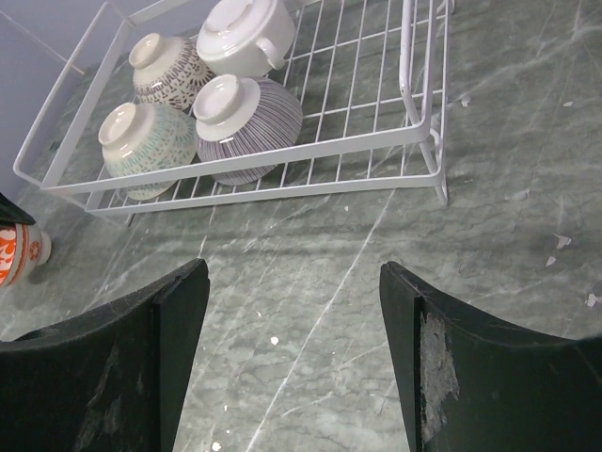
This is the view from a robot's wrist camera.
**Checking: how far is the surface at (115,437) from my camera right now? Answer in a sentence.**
Relative to the camera, the surface at (115,437) sits at a depth of 8 cm.

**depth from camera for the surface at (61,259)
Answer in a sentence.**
The estimated depth of the surface at (61,259) from the camera is 52 cm.

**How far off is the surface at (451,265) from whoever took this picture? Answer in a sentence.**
The surface at (451,265) lies at roughly 27 cm from the camera.

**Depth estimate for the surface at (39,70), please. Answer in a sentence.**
The distance between the lens and the surface at (39,70) is 75 cm.

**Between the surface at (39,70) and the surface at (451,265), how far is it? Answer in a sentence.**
Between the surface at (451,265) and the surface at (39,70), the distance is 88 cm.

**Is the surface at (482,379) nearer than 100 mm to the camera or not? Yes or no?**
yes

